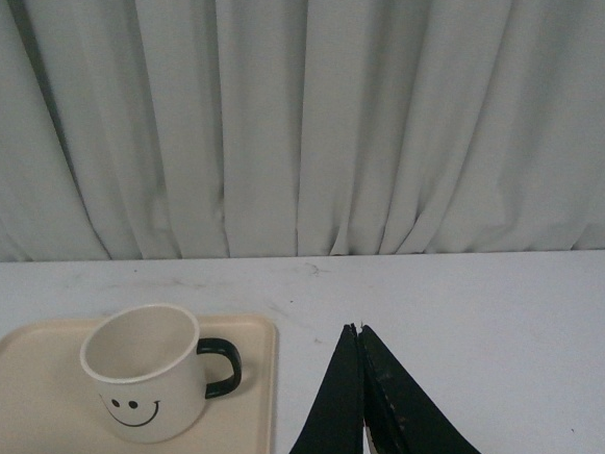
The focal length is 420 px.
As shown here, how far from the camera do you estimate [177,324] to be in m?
0.387

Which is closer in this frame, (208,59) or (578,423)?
(578,423)

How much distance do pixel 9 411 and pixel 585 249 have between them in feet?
2.499

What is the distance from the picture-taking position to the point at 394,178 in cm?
53.7

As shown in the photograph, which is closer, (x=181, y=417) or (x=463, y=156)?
(x=181, y=417)

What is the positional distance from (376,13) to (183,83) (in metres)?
0.219

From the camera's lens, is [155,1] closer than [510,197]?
Yes

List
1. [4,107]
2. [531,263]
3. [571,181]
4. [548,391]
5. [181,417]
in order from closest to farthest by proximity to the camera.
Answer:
1. [181,417]
2. [548,391]
3. [4,107]
4. [571,181]
5. [531,263]

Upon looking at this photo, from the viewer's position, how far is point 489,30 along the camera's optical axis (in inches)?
16.78

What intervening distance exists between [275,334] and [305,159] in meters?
0.211

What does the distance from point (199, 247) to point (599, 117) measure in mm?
538

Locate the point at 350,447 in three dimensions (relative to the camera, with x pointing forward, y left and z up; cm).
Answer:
(6.1, -0.7, -3.3)

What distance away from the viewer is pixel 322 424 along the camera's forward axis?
0.067 metres

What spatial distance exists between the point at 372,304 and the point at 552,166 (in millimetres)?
290

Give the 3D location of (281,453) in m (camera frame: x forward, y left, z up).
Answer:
(0.345, 0.018, -0.193)

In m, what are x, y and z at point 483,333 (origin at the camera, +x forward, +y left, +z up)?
(0.472, -0.210, -0.124)

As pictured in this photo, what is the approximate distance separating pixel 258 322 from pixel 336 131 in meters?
0.241

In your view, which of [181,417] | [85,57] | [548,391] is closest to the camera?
[181,417]

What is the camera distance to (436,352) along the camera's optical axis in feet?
1.472

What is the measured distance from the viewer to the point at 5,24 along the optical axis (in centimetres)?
43.8

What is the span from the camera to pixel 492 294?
53.7 centimetres

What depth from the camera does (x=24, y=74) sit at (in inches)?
18.15

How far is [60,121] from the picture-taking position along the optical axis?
1.644 feet
